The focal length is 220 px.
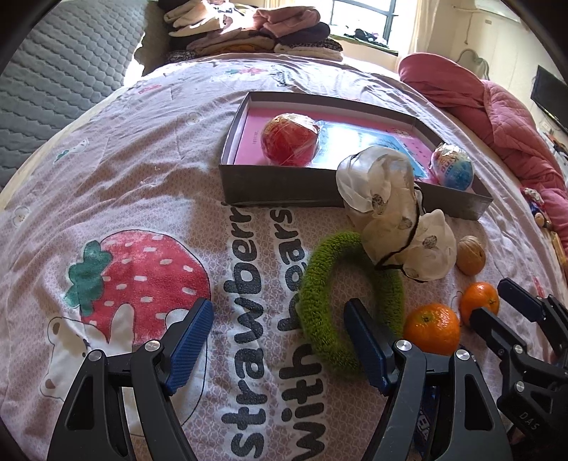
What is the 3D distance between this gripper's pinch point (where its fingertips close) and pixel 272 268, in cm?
2.0

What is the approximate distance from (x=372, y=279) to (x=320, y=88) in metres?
0.462

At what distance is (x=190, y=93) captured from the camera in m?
0.339

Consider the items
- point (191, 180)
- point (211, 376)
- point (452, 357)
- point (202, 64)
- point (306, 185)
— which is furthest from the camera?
point (202, 64)

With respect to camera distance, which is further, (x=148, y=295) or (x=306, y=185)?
(x=306, y=185)

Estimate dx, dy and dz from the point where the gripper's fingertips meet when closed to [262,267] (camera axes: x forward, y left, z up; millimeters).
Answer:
(3, 11, 20)

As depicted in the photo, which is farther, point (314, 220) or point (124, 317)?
point (314, 220)

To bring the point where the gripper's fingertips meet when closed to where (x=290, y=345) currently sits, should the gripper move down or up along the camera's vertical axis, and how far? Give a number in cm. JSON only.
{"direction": "down", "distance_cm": 2.0}

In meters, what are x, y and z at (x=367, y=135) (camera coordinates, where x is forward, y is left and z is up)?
(0.264, -0.122, 0.151)

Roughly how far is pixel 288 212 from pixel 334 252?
0.057 metres

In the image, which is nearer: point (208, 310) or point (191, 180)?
point (208, 310)

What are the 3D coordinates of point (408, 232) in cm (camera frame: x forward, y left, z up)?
(8.2, -5.4, 0.5)

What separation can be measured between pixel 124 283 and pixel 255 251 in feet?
0.296

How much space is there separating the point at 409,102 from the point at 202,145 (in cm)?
60.1

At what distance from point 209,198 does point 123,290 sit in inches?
3.89

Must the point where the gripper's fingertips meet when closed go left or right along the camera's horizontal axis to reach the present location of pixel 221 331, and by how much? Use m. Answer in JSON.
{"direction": "left", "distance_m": 0.032}

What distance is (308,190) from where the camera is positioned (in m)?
0.162

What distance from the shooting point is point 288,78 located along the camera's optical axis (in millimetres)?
421

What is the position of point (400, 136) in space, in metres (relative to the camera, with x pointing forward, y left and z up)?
(0.282, -0.190, 0.170)

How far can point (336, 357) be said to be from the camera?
3.62 inches

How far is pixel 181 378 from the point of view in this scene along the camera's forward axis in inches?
2.65

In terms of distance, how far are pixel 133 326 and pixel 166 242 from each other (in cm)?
6.1

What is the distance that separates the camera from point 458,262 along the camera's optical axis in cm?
13.8

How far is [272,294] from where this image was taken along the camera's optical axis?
124mm

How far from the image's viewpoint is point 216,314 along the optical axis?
11.3 centimetres

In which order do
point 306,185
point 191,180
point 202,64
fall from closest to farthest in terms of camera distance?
point 306,185
point 191,180
point 202,64

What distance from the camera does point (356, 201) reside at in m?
0.116
